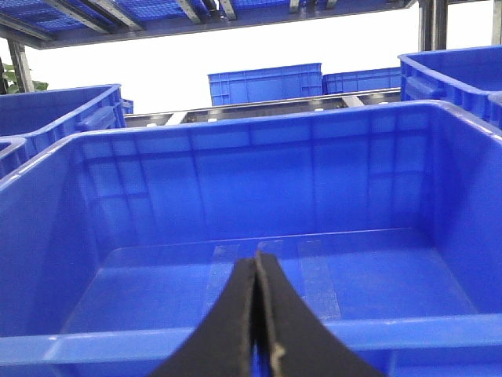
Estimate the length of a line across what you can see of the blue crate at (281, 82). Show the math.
Actual size ≈ 42.5 cm
Edges: (210, 90), (320, 78)
Size in pixels = √((320 - 210)² + (90 - 78)²) = 111 px
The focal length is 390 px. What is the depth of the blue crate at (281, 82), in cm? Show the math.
Distance = focal length × actual size / size in pixels = 390 × 42.5 / 111 = 149.3 cm
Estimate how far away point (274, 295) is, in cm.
8.8
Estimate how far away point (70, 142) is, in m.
0.439
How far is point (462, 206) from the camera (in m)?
0.374
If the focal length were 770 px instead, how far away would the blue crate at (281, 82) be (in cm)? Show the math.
Distance = focal length × actual size / size in pixels = 770 × 42.5 / 111 = 294.8 cm
